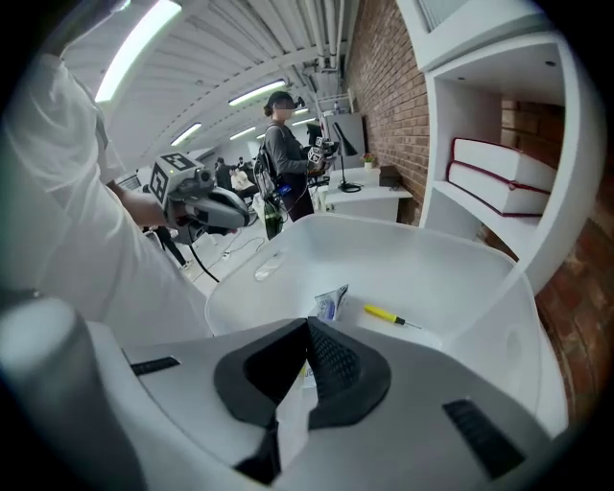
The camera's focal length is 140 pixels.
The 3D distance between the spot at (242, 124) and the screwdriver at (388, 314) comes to 198 in.
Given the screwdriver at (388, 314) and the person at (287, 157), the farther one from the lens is the person.
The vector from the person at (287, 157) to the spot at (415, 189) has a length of 35 in.
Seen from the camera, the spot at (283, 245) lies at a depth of 10 in.
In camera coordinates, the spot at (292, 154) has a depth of 34 in.
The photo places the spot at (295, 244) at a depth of 11 in.
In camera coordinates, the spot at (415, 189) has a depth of 32 in.
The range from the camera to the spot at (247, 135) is 133 in.
